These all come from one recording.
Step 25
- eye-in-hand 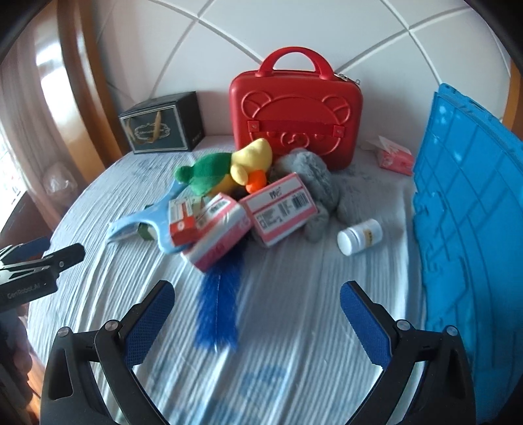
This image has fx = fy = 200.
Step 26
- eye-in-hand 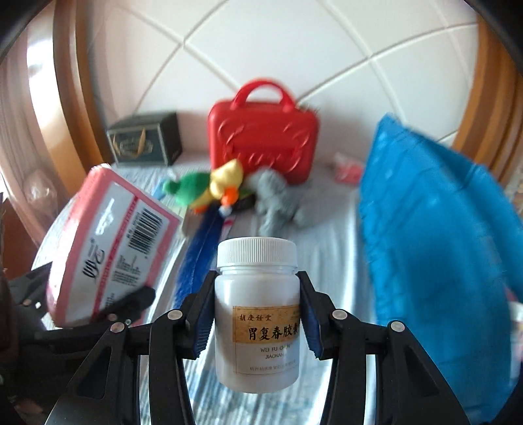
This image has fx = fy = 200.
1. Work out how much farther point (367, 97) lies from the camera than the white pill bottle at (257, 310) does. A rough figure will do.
394 mm
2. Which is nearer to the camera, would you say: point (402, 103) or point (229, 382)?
point (229, 382)
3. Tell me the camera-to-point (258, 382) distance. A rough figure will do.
74 mm
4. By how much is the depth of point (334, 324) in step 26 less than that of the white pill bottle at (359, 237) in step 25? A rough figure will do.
222 mm
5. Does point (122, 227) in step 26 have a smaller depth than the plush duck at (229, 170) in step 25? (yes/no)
yes
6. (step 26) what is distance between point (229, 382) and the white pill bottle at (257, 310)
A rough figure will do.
44 mm
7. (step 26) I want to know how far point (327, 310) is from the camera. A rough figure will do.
78 mm
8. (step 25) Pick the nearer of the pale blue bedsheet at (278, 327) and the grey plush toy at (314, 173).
the pale blue bedsheet
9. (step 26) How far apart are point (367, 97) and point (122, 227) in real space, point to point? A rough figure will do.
698 mm
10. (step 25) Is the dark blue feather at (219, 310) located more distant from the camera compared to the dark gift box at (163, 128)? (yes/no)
no
